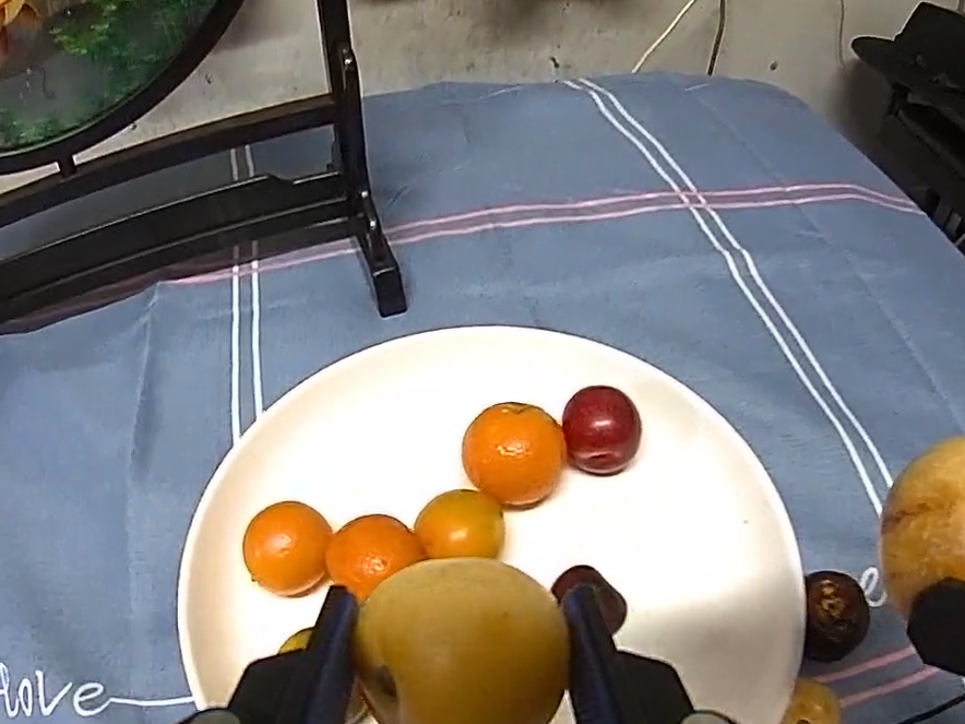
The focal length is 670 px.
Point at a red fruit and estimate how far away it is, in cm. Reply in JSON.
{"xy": [599, 420], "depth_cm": 29.0}
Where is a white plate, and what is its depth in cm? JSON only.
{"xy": [690, 529], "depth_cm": 28.9}
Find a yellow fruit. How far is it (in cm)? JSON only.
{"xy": [460, 647], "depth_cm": 9.8}
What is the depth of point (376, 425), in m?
0.32
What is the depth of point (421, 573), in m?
0.11
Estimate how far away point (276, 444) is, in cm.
30.3
